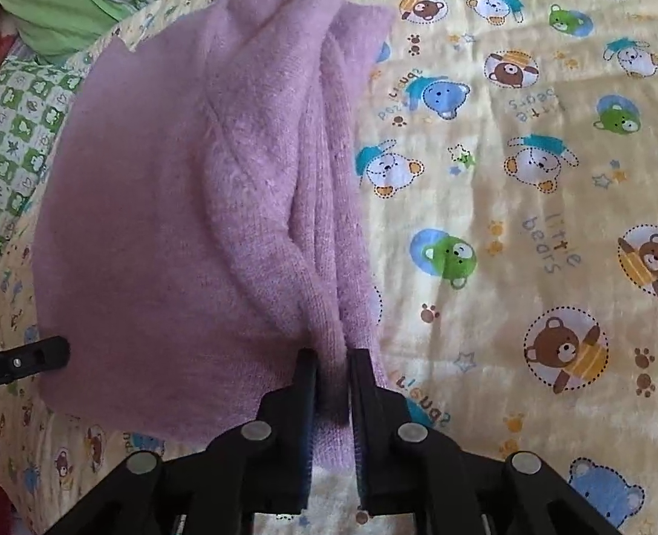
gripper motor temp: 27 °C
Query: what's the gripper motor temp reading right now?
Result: It's reading 27 °C.
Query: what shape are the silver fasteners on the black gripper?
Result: They're round.
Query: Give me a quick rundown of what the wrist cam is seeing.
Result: A fuzzy purple knit item lies partly folded on a pale yellow sheet printed with cartoon animals. Black gripper fingers reach in from the bottom edge, right at the knit's lower edge, and another dark gripper-like tip pokes in from the left. There's some green fabric in the upper left corner.
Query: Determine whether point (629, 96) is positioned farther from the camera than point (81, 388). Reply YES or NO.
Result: NO
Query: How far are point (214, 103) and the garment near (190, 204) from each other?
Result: 44 millimetres
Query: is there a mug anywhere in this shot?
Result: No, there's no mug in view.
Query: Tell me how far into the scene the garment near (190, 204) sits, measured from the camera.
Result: 133 millimetres
